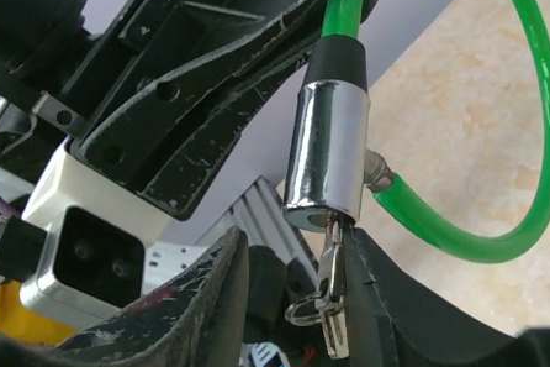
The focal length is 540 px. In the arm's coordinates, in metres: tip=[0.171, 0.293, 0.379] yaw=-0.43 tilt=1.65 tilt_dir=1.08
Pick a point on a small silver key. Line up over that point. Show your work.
Small silver key: at (332, 289)
Spot straight below the gripper: (296, 236)
Error right in the picture ≈ 0.007 m
Error up in the picture ≈ -0.018 m
Picture right, in the arm's axes = (cos(yaw), sin(yaw)) = (cos(-0.43), sin(-0.43)) = (0.909, -0.417)
Picture up, in the arm's axes = (-sin(yaw), cos(yaw)) = (0.417, 0.909)
Move = error right × picture right + error up × picture up = 0.007 × (0.909, -0.417) + (-0.018) × (0.417, 0.909) = (-0.001, -0.019) m
Target = tip + move = (0.171, 0.293) + (-0.001, -0.019) = (0.170, 0.274) m
Length of the move = √((-0.001)² + (-0.019)²) = 0.019 m
Lined up before the move (within 0.02 m)? 0.019 < 0.02, so yes
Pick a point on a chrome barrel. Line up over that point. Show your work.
Chrome barrel: at (331, 152)
Spot straight below the gripper: (296, 236)
Error right in the picture ≈ 0.019 m
Error up in the picture ≈ 0.013 m
Picture right, in the arm's axes = (cos(yaw), sin(yaw)) = (cos(-0.43), sin(-0.43)) = (0.909, -0.417)
Picture up, in the arm's axes = (-sin(yaw), cos(yaw)) = (0.417, 0.909)
Move = error right × picture right + error up × picture up = 0.019 × (0.909, -0.417) + 0.013 × (0.417, 0.909) = (0.023, 0.004) m
Target = tip + move = (0.171, 0.293) + (0.023, 0.004) = (0.194, 0.297) m
Length of the move = √(0.023² + 0.004²) = 0.023 m
Lined up before the move (within 0.02 m)? 0.023 ≥ 0.02, so no
